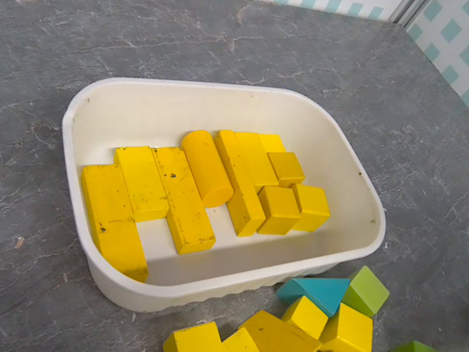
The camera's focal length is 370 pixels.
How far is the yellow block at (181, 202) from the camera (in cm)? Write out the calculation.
Real size ≈ 9.2 cm
Opposite edges: (163, 148), (198, 251)
Size in pixels = √((198 − 163)² + (251 − 148)²) = 109 px
Depth = focal length × real size ÷ size in pixels = 370 × 9.2 ÷ 109 = 31.2 cm
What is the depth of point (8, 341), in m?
0.220
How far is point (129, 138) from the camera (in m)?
0.316
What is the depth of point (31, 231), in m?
0.260
